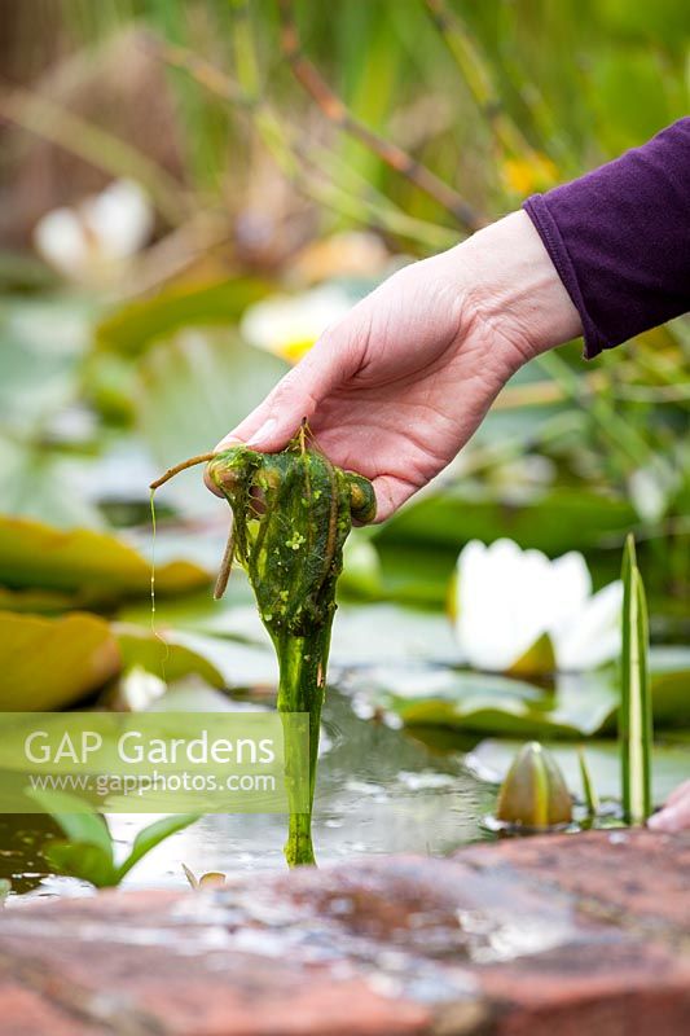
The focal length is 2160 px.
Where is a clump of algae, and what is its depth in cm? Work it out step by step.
Location: (291, 575)
Endpoints: (303, 424), (311, 863)
Size in pixels = √((311 − 303)² + (863 − 424)²) = 439 px
True size ≈ 17.9 cm
Distance from the camera = focal length × true size ÷ size in pixels = 2160 × 17.9 ÷ 439 = 88.1 cm
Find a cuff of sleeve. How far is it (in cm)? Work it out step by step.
Location: (565, 270)
Endpoints: (532, 194), (598, 354)
Size in pixels = √((598 − 532)² + (354 − 194)²) = 173 px
True size ≈ 7.6 cm
Distance from the camera = focal length × true size ÷ size in pixels = 2160 × 7.6 ÷ 173 = 94.9 cm
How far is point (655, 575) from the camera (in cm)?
138.6
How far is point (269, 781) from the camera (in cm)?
95.5
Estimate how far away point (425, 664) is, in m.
1.166
